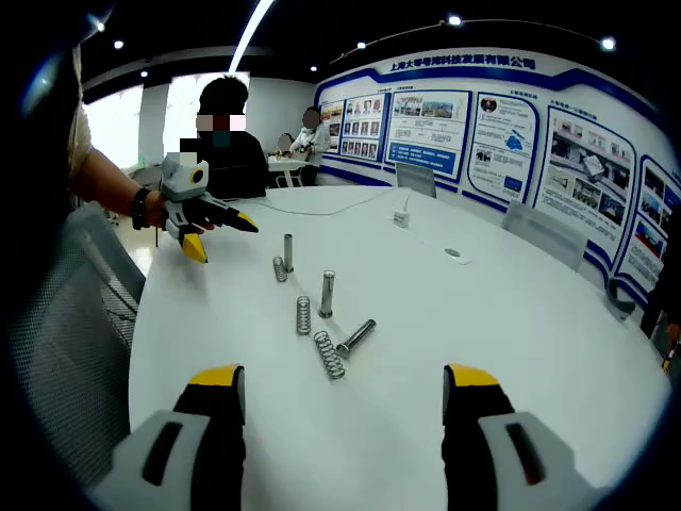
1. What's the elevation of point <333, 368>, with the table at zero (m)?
0.000
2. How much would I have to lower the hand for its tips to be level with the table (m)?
0.068
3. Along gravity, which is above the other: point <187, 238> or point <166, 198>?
point <166, 198>
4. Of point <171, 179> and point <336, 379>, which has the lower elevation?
point <336, 379>
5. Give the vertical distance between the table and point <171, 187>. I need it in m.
0.133
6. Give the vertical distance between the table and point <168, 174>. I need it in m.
0.152
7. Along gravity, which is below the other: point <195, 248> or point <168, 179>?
point <195, 248>
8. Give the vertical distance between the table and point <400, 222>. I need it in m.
0.016
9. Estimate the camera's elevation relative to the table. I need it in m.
0.182
